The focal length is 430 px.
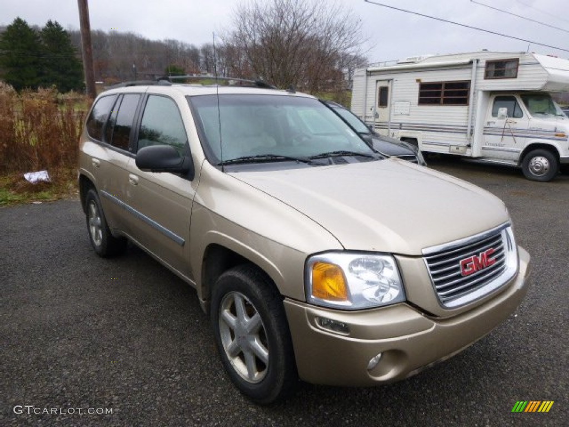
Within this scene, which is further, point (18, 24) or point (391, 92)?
point (18, 24)

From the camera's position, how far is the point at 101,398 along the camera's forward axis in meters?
2.47

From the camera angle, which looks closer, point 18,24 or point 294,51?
point 294,51

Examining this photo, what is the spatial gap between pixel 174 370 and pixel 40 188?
6714 mm

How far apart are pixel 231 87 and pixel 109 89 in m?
1.72

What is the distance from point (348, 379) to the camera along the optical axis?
1.98 m

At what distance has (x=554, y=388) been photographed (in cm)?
257

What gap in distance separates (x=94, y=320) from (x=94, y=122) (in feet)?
7.34

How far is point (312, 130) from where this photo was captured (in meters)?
3.49

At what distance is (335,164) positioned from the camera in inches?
119

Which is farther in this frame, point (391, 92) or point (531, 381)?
point (391, 92)

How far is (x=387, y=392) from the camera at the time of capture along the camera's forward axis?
2.53 m

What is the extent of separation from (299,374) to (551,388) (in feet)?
5.25

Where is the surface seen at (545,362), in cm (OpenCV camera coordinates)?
(170, 97, 283)

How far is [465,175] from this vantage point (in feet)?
35.3

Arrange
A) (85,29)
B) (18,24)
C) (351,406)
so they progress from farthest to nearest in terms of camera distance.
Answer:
(18,24), (85,29), (351,406)

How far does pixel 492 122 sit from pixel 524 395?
9.42 m

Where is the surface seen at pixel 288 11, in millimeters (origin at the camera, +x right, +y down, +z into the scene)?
(140, -7817, 16844)

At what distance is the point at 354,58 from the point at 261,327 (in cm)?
1876

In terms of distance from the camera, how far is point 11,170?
28.9 ft

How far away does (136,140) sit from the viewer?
11.7 feet

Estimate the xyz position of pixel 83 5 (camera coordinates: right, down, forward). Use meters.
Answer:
(-5.31, -5.49, 11.45)

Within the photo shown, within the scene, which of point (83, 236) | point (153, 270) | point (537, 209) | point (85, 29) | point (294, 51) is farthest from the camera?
point (294, 51)
